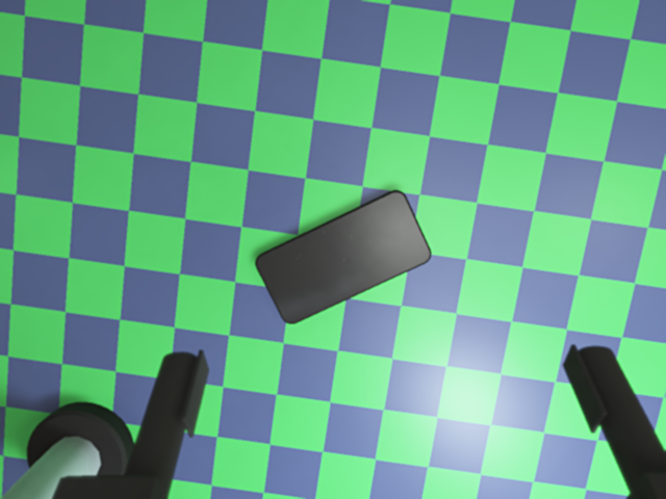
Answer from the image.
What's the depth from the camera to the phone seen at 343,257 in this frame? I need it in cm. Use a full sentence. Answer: In camera coordinates, the phone seen at 343,257 has a depth of 41.8 cm.
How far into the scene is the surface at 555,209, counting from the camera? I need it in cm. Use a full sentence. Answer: From the lens, the surface at 555,209 is about 41.7 cm away.
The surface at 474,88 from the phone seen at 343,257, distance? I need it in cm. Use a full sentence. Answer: The straight-line distance between the surface at 474,88 and the phone seen at 343,257 is 17.5 cm.
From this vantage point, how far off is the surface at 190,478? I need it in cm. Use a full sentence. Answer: The distance between the lens and the surface at 190,478 is 45.9 cm.
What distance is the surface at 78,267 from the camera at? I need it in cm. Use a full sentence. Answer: In this image, the depth of the surface at 78,267 is roughly 43.2 cm.
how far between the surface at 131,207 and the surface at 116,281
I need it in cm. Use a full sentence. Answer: The estimated distance from the surface at 116,281 to the surface at 131,207 is 6.7 cm.
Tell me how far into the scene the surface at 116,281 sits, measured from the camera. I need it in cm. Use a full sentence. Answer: As far as I can tell, the surface at 116,281 is 43.3 cm from the camera.
